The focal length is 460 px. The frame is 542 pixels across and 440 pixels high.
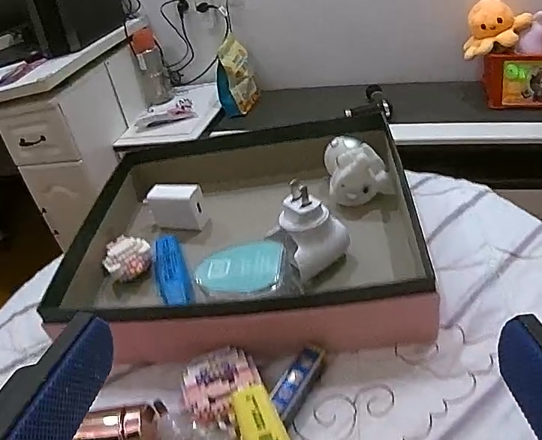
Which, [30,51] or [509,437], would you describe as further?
[30,51]

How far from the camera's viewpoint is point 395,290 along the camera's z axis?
0.880 feet

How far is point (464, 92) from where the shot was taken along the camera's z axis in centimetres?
124.5

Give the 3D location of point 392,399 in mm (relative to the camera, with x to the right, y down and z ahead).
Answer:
(74, 112, 267)

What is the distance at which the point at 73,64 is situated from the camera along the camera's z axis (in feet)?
3.839

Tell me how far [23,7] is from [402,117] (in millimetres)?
1369

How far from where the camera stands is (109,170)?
1365mm

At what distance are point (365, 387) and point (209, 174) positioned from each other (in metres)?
0.294

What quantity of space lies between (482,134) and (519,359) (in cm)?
109.2

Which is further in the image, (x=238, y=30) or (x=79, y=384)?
(x=238, y=30)

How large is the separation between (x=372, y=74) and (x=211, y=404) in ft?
4.332

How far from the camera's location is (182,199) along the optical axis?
0.420m

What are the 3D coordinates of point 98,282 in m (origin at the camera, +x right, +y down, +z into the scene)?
(-0.157, 0.058, 0.399)

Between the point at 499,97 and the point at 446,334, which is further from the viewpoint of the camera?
the point at 499,97

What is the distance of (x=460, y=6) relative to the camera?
1.184 meters

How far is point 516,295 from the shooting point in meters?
0.298

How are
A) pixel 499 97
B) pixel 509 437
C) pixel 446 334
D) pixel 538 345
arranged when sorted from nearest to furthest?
pixel 538 345 < pixel 509 437 < pixel 446 334 < pixel 499 97

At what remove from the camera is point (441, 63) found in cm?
131.4

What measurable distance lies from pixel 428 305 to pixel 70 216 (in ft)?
4.472

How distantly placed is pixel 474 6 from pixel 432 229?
111.7 centimetres

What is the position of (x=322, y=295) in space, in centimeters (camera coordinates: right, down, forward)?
(3.0, 4.5, 27.4)

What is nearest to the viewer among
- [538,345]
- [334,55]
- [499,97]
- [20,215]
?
[538,345]

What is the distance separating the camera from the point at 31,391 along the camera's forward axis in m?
0.078
